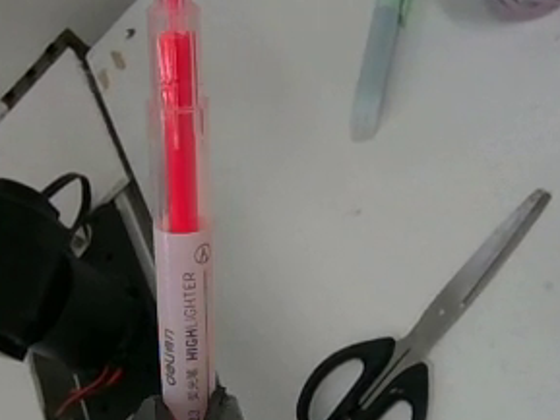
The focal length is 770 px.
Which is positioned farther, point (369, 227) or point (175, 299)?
point (369, 227)

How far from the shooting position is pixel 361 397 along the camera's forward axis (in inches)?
14.15

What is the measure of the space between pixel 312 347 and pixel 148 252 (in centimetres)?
15.7

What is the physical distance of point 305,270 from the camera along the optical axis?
421 mm

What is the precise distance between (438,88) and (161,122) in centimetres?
33.2

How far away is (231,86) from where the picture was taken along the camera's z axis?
20.84 inches

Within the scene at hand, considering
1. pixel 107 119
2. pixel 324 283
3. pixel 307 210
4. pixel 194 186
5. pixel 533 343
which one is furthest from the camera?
pixel 107 119

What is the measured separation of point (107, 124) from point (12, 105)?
6.16 inches

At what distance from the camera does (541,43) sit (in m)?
0.401

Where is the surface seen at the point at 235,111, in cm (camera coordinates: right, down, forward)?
(-3.0, -6.4, 51.5)

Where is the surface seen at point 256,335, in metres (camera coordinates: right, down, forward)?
(-0.013, 0.070, 0.418)

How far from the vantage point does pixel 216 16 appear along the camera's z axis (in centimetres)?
57.4

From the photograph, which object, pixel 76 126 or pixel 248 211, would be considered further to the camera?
pixel 76 126

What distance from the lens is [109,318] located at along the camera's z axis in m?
0.442

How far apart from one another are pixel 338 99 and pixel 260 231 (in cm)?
8.9

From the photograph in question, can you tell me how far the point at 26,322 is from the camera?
38.1 centimetres

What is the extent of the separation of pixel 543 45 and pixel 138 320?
268mm

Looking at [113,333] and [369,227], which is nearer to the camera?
[369,227]

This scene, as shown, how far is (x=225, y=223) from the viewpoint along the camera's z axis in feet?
1.551

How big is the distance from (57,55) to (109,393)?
0.350 m

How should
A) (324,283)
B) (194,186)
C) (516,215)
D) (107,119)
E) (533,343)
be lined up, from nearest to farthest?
(194,186) → (533,343) → (516,215) → (324,283) → (107,119)

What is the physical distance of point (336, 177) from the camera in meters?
0.438

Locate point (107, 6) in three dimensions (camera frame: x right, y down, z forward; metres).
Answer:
(-0.152, -0.177, 0.690)
